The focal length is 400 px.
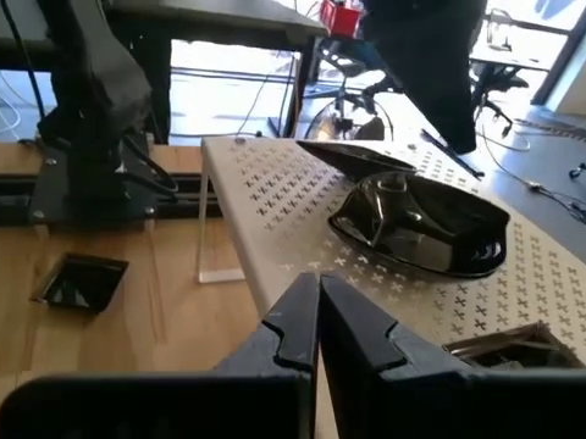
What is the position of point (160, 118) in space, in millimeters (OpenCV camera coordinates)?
(-290, -220, 854)

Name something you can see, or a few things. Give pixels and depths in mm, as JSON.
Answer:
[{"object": "wavy plate", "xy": [420, 222], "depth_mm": 230}]

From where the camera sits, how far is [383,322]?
0.244 feet

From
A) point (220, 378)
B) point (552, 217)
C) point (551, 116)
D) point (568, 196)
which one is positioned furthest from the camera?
point (551, 116)

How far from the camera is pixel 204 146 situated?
0.995 ft

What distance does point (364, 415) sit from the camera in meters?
0.066

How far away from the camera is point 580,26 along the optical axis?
3997 mm

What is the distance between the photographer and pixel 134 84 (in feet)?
1.260

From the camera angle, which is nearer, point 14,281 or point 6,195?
point 14,281

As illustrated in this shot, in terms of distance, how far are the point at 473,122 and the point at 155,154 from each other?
0.461 m

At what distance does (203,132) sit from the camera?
2429 millimetres

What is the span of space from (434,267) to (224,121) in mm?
2567

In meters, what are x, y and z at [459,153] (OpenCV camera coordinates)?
(0.095, -0.038, 0.227)

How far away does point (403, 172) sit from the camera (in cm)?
26.7

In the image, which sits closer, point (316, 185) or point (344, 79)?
point (316, 185)

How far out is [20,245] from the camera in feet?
1.252

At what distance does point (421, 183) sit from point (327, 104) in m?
2.835

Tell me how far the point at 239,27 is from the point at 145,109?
0.501 m
